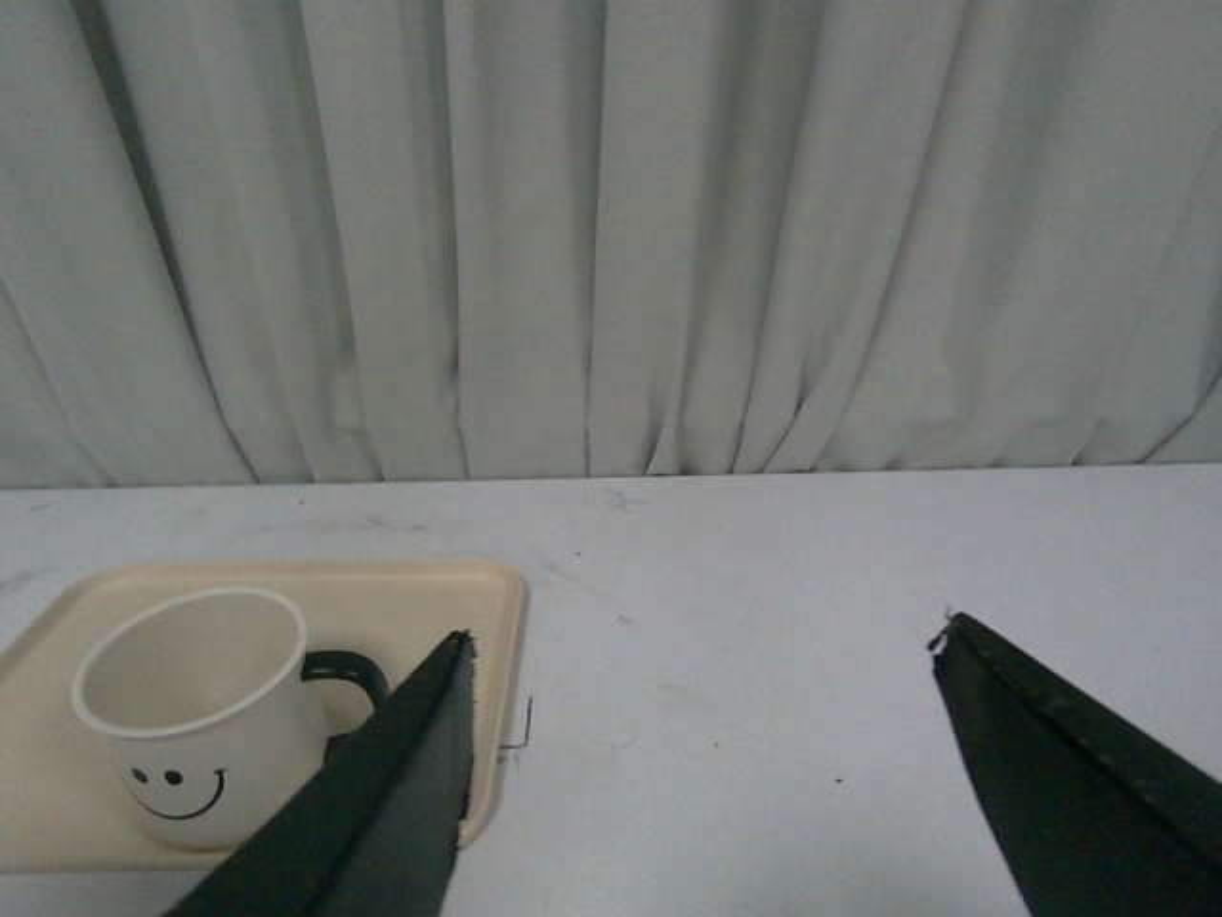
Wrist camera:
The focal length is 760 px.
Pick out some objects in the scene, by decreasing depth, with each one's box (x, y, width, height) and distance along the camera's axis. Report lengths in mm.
- white curtain: [0, 0, 1222, 487]; 506 mm
- beige plastic tray: [0, 560, 525, 313]; 374 mm
- white smiley face mug: [71, 586, 317, 264]; 369 mm

